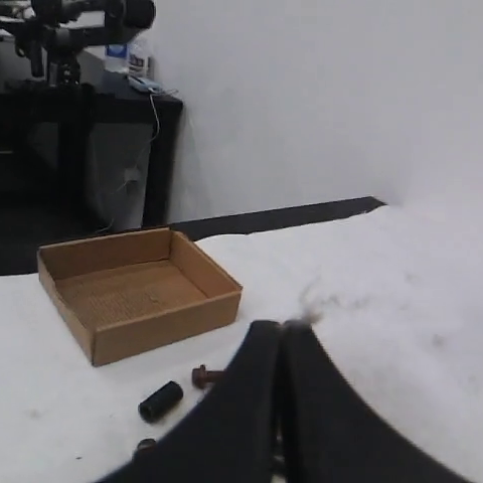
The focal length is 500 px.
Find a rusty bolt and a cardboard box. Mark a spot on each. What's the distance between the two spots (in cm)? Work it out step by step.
Rusty bolt: at (202, 377), depth ~ 42.5 cm
Cardboard box: at (135, 292), depth ~ 52.4 cm
Offset across the image ~ 10.3 cm
Depth offset = 52.4 - 42.5 = 9.9 cm
Total distance = sqrt(offset across the image**2 + depth offset**2) = sqrt(10.3**2 + 9.9**2) = 14.3 cm
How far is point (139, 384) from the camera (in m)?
0.41
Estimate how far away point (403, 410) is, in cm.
44.2
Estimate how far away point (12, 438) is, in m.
0.35
